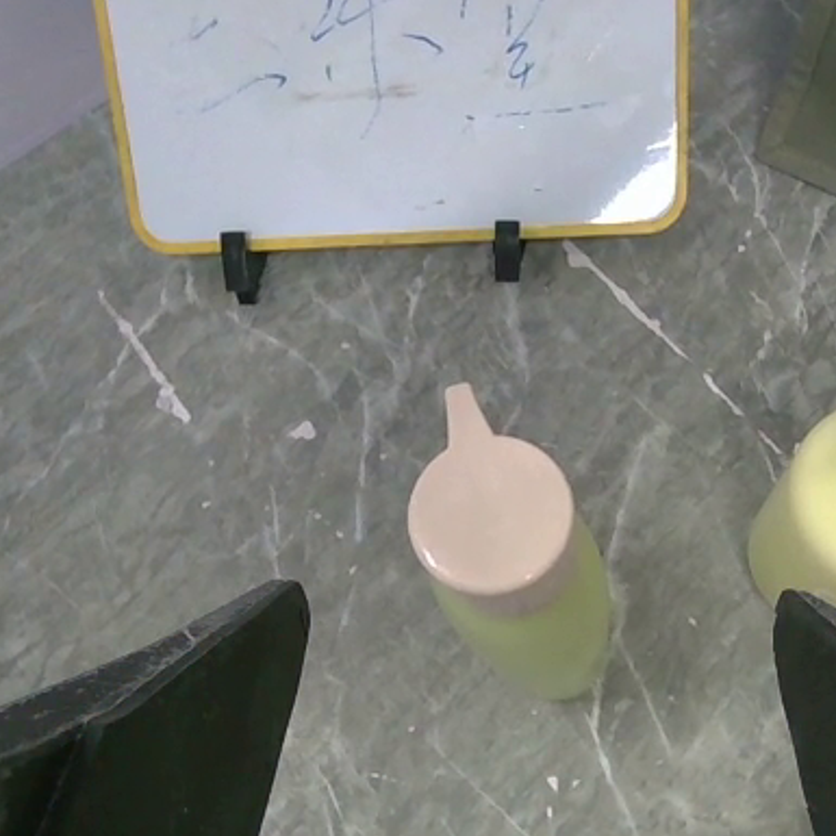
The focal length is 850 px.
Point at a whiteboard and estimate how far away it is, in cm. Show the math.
Position in the image: (298, 109)
Endpoints: (114, 114), (685, 114)
Apparent size = 685 - 114 = 571 px
Real size ~ 29.8 cm
Depth = focal length * real size / apparent size = 850 * 29.8 / 571 = 44.4 cm
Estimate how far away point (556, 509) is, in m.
0.243
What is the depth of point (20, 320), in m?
0.485
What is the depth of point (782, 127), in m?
0.477
